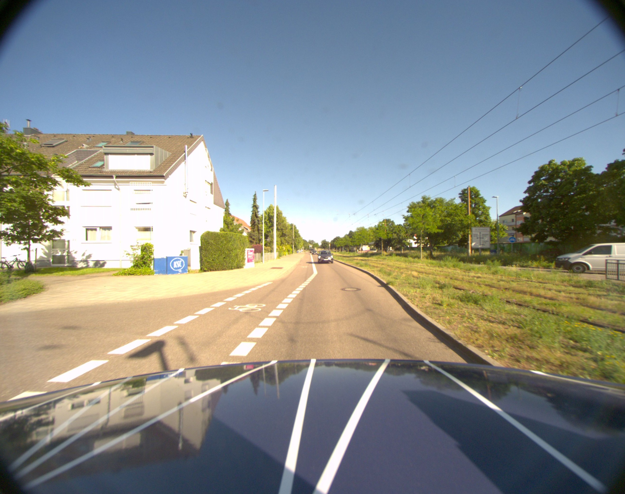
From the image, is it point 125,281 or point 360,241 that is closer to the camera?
point 125,281

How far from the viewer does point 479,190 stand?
37.4 metres

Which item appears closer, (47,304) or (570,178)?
(47,304)

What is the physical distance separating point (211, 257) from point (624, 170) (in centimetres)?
3622

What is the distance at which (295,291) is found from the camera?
9.08 meters

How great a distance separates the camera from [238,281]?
1200cm

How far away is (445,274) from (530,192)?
1825cm

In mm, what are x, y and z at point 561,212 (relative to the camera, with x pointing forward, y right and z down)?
(22857, 25786, -3860)

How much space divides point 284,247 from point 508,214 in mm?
83233

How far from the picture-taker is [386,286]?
33.7ft

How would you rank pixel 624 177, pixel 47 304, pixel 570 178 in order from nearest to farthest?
pixel 47 304, pixel 624 177, pixel 570 178

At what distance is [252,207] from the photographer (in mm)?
40408

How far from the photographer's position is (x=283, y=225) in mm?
54477

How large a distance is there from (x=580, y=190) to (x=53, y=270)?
42763mm

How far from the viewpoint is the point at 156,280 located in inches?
461

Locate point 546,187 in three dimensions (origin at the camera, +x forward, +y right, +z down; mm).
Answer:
(22949, 24370, -6502)

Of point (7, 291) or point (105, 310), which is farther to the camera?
point (7, 291)

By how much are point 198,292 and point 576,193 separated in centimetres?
3219

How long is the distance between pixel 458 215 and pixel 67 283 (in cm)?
3973

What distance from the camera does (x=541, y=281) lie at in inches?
437

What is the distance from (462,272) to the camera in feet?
53.6

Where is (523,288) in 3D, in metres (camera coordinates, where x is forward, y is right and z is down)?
(9.95, 9.49, 1.76)

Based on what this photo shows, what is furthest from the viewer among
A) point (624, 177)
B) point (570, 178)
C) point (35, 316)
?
point (570, 178)
